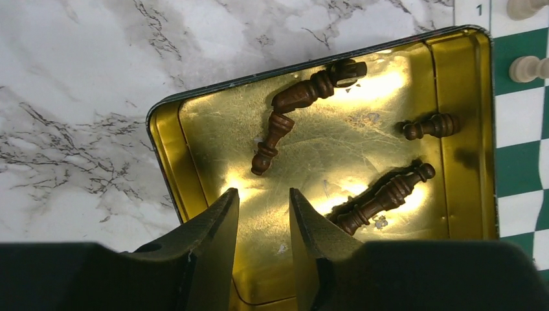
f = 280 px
Prompt: How far forward of the tool tip is the gold tin @ [165, 149], along the tool axis? Give it in centimetres.
Response: 2.0 cm

Prompt: I need to center on the gold tin @ [165, 149]. Shift left or right?
Response: Left

